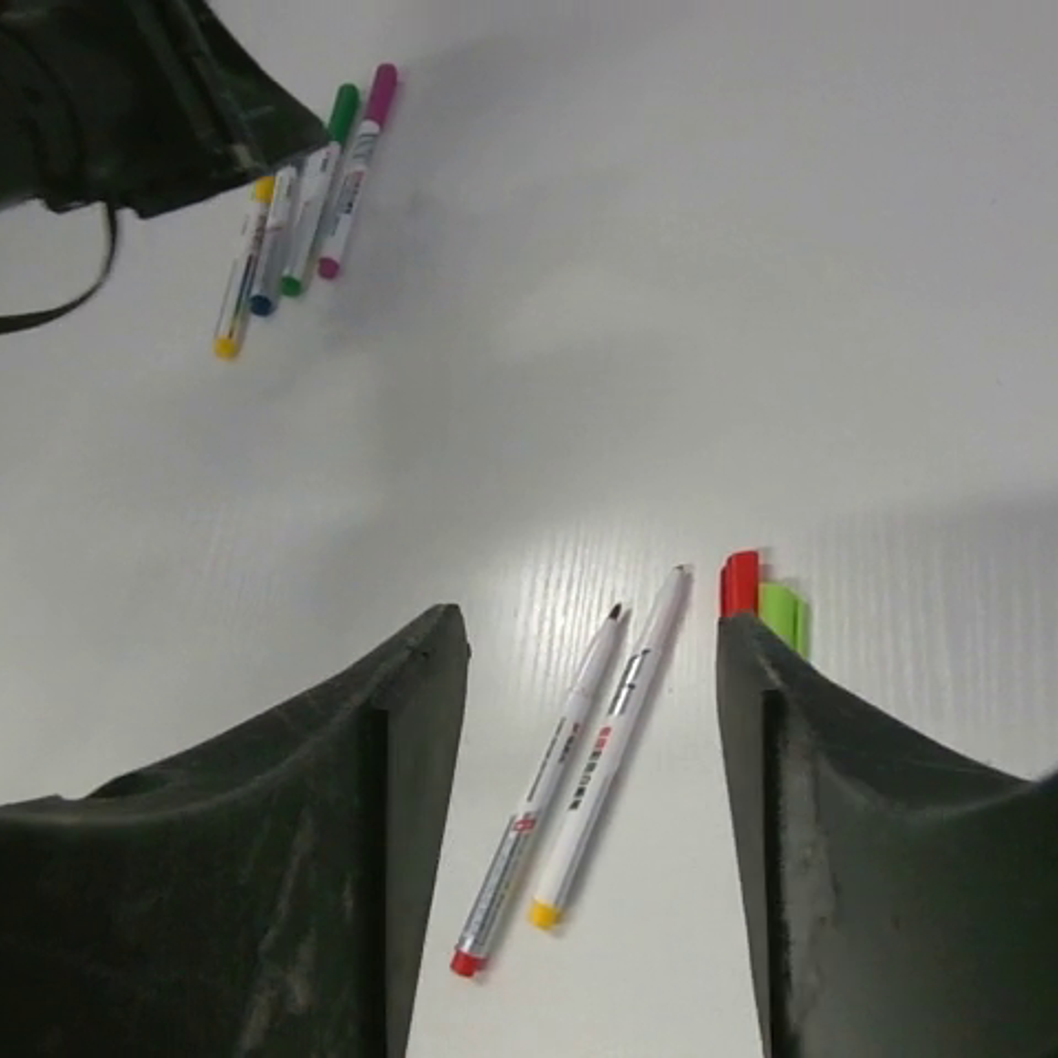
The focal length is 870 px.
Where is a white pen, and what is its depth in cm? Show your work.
Position in the image: (616, 732)
Edges: (538, 926), (680, 568)
Size in the image = √((680 - 538)² + (926 - 568)²) = 385 px
Physical size ≈ 12.9 cm
Distance from the camera = focal length × physical size / size in the image = 870 × 12.9 / 385 = 29.2 cm
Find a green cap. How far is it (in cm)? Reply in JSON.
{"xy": [347, 104], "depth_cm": 49.3}
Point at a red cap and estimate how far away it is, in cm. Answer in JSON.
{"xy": [743, 567], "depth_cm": 30.0}
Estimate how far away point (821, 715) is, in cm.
9.4
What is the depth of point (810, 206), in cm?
35.8
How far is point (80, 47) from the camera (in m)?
0.30
